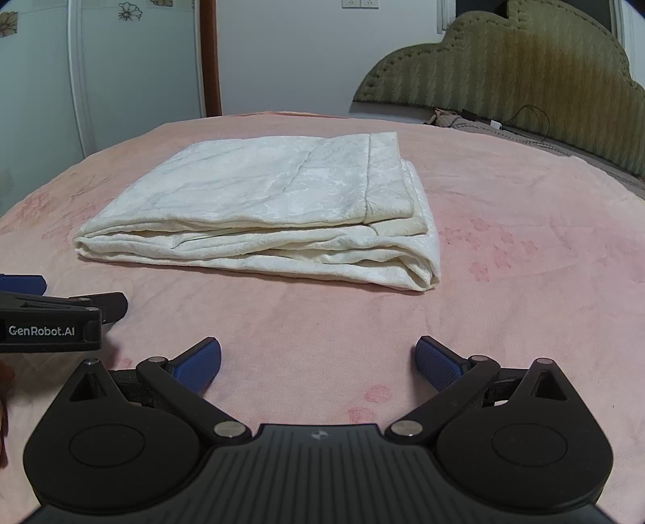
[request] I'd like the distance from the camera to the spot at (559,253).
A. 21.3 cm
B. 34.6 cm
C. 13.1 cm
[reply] A
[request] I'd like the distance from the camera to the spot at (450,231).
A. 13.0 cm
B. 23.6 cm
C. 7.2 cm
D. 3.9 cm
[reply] B
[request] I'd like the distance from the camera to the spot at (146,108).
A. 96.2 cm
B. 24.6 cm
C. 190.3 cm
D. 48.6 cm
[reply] A
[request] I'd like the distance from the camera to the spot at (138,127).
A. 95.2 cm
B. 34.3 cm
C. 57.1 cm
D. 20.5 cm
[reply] A
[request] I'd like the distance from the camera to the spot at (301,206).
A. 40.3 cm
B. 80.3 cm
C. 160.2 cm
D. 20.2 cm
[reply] D
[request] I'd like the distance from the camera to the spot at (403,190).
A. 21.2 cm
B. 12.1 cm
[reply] A
